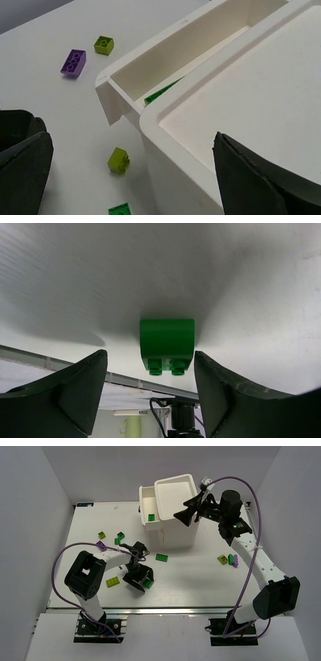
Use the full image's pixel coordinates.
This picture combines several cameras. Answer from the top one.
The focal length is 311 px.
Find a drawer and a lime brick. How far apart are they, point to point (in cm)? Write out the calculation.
Drawer: at (153, 58), depth ≈ 36.7 cm
Lime brick: at (119, 159), depth ≈ 49.4 cm
Difference across the image ≈ 15.1 cm
Depth difference = 49.4 − 36.7 = 12.7 cm
Distance = √(difference across the image² + depth difference²) = √(15.1² + 12.7²) = 19.7 cm
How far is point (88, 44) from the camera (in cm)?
69.4
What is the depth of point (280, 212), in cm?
8.0
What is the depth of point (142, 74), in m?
0.372
